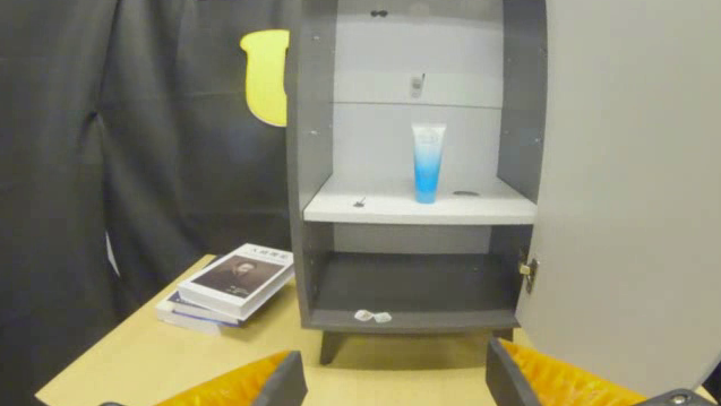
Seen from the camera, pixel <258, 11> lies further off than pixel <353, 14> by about 23.1 cm.
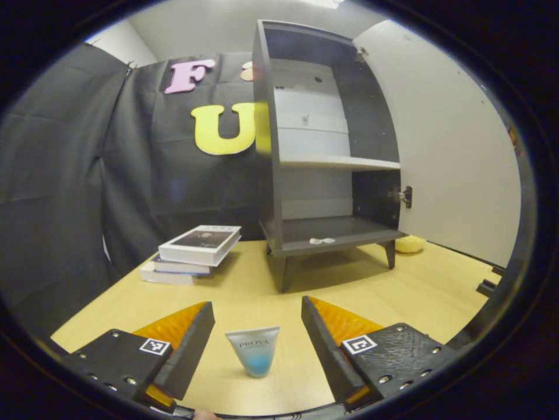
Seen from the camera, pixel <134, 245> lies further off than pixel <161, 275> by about 28.1 cm.
